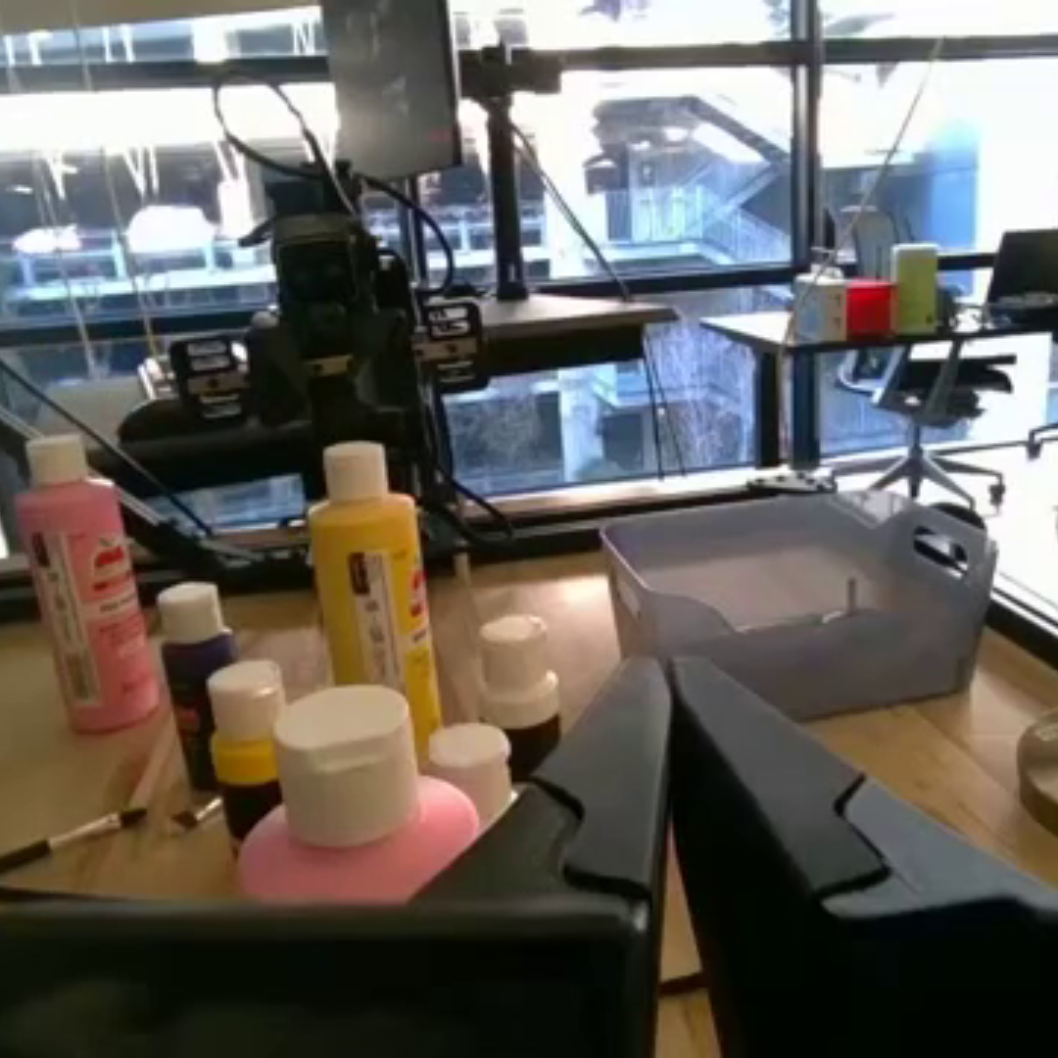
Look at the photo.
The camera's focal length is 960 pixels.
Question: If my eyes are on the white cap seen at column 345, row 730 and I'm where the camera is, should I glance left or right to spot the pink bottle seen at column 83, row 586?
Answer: left

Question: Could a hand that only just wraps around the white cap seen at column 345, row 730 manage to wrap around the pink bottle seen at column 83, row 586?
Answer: no

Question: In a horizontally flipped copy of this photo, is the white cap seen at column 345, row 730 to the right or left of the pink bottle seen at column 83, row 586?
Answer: left

